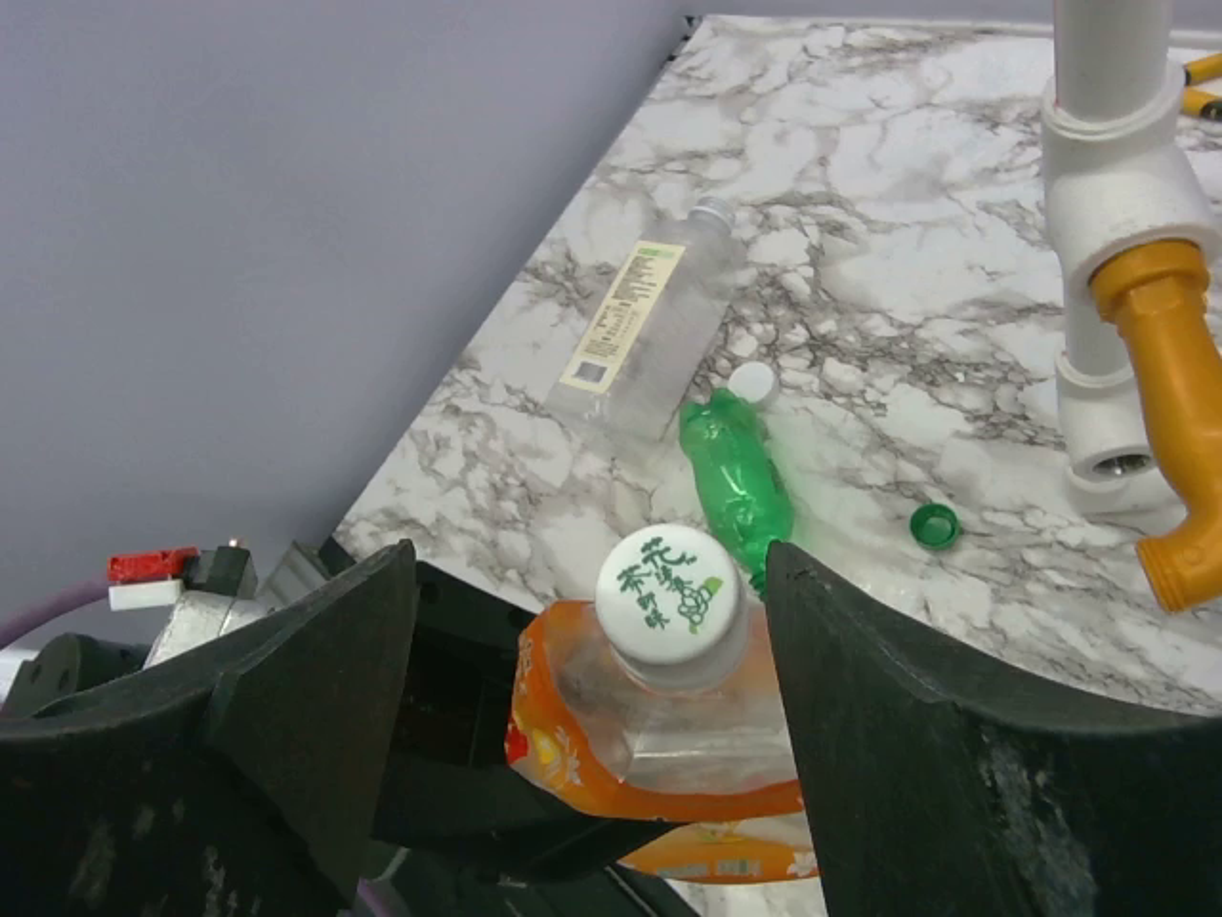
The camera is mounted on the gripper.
**Question:** Is the slim green bottle seen at (736, 478) or is the orange fitting seen at (1169, 383) the farther one from the camera?
**Answer:** the slim green bottle

**Question:** I'm about to grab the loose dark green cap seen at (934, 524). How wide is it?
**Answer:** 3.0 centimeters

**Question:** Estimate depth: the white cap seen at (757, 383).
**Answer:** 59.6 centimeters

**Question:** If I'm looking through this camera, how far away is the loose dark green cap seen at (934, 524)?
**Answer:** 48.8 centimeters

